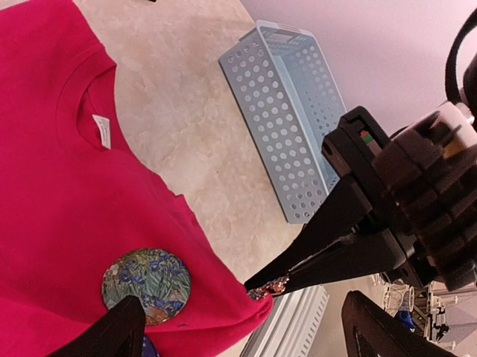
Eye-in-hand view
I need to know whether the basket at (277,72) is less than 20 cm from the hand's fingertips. No
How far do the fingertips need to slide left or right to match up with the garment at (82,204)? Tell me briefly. About 10.7 cm to the left.
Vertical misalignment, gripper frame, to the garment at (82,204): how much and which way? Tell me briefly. Should be 0.3 cm up.
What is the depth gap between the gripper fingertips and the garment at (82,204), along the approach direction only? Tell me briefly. 7.2 cm more.
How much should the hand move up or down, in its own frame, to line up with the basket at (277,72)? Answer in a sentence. You'd move 7.7 cm up.
